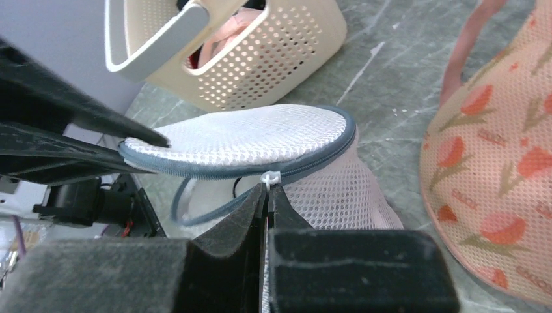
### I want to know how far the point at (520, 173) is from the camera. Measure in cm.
19.8

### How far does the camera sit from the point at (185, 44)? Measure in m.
0.285

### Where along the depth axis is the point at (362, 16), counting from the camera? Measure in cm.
39.1

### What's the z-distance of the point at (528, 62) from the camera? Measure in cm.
19.0

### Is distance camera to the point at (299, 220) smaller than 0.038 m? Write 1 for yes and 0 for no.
0

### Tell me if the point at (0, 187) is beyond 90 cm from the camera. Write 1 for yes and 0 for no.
0

